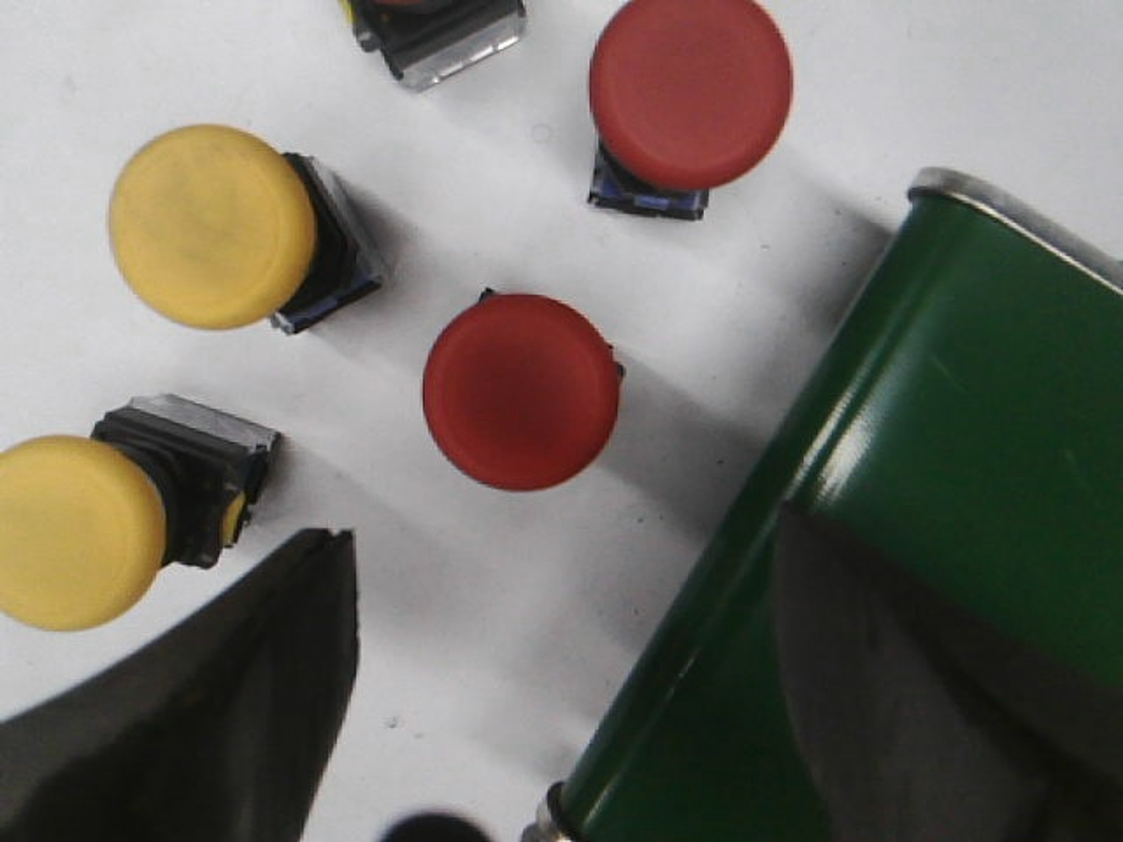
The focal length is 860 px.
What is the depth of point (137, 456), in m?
0.187
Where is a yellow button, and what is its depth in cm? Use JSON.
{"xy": [213, 218], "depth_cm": 16.3}
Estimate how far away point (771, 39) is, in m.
0.162
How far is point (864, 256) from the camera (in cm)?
23.9
